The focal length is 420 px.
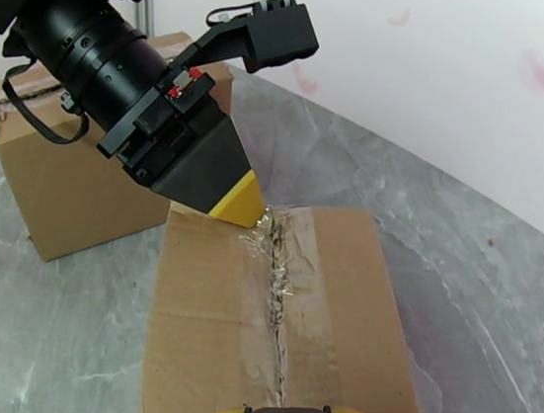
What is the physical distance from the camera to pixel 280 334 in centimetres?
19.2

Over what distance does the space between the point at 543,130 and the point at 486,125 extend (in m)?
0.083

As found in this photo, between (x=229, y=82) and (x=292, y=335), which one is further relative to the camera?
(x=229, y=82)

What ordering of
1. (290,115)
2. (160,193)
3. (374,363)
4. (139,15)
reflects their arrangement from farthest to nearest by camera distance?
(139,15) > (290,115) > (160,193) > (374,363)

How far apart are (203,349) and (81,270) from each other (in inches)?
10.84

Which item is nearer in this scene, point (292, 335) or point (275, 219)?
point (292, 335)

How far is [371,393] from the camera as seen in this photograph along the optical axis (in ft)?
0.552

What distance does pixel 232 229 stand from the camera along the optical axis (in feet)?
0.793

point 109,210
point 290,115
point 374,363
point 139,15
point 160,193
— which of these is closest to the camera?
point 374,363

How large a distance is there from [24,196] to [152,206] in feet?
0.468

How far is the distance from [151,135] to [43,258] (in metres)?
0.276

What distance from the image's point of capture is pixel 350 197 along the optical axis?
0.516 m

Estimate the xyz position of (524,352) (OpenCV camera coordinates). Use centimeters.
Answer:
(27.6, 15.8, 37.2)

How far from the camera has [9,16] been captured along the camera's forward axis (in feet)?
0.542

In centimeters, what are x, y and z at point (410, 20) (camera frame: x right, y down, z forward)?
(18.2, -24.9, 49.3)

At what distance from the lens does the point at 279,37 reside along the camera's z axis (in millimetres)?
235

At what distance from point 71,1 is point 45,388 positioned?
0.312 m

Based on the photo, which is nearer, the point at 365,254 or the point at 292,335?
the point at 292,335

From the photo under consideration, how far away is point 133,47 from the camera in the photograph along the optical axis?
215 mm

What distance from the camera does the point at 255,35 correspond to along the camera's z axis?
23.2cm

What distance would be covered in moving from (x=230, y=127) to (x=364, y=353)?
0.441ft

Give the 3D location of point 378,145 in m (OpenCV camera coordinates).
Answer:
(0.157, -0.090, 0.601)

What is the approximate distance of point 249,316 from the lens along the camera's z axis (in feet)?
0.651
